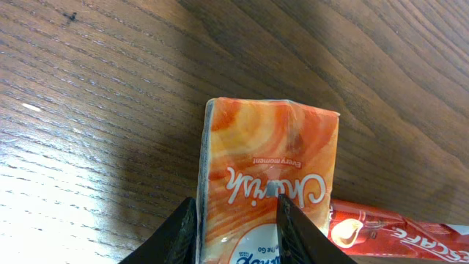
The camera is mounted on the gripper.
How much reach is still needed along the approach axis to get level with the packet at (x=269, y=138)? 6 mm or so.
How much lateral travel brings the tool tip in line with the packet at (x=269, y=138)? It comes to 14 mm to the right.
